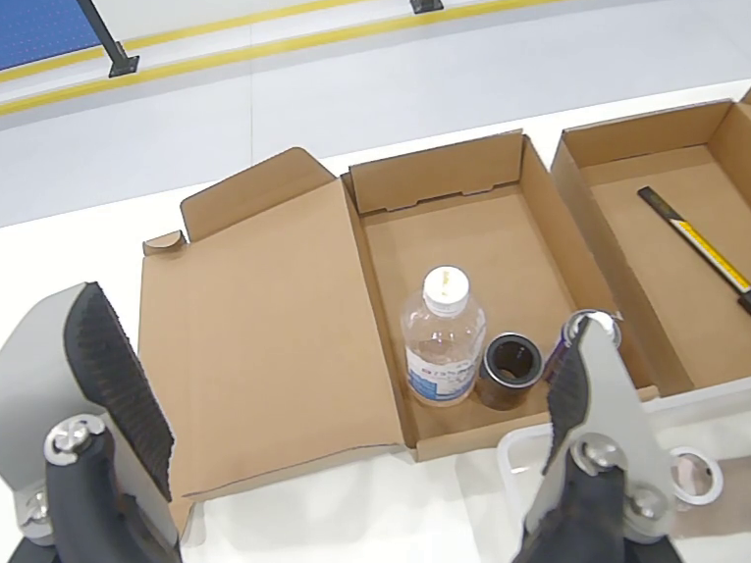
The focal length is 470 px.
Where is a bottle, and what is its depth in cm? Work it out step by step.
Position in the image: (445, 322)
Edge pixels: (405, 341), (484, 330)
Apparent size = sqrt((484 - 405)^2 + (341 - 330)^2) = 80 px
Actual size: about 6.1 cm
Distance = focal length * actual size / apparent size = 470 * 6.1 / 80 = 35.8 cm
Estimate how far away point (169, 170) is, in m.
1.842
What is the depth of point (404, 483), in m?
0.434
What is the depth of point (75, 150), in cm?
196.5
